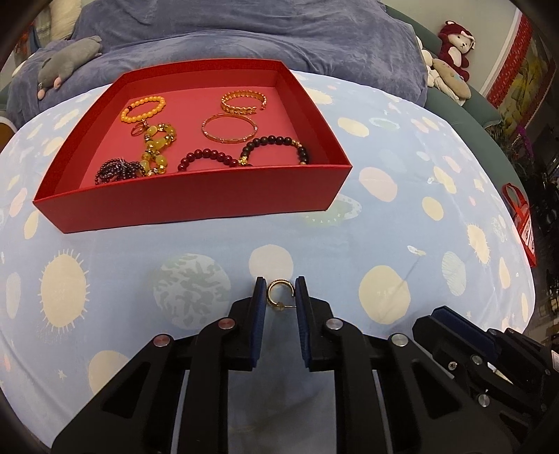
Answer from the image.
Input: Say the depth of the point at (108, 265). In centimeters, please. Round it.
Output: 12 cm from the camera.
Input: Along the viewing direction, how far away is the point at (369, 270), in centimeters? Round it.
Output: Roughly 15 cm.
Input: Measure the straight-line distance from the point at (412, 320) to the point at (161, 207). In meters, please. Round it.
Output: Somewhere around 0.20 m.
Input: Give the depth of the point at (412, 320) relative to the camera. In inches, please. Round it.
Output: Estimated at 5 in.
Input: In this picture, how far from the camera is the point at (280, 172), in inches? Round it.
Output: I'd say 5 in.
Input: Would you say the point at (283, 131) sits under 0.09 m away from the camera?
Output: No.
